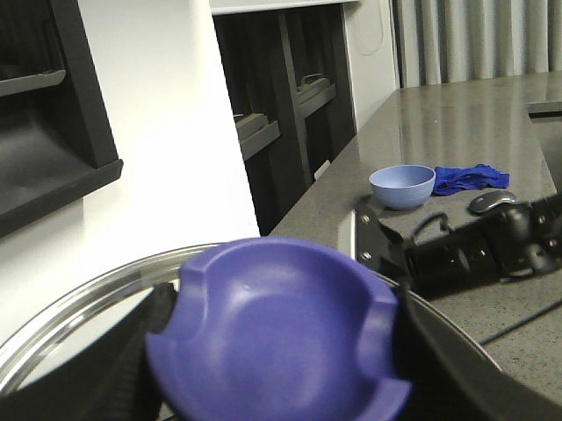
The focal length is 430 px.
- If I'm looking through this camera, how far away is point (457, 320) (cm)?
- I'd say 62.4 centimetres.
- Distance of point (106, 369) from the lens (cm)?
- Somewhere near 7.0 centimetres.
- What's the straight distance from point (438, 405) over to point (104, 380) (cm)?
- It's about 5.5 centimetres.
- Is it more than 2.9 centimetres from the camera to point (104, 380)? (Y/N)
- Y
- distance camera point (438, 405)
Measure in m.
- I'd say 0.073 metres.
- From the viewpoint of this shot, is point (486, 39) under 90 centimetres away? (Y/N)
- N
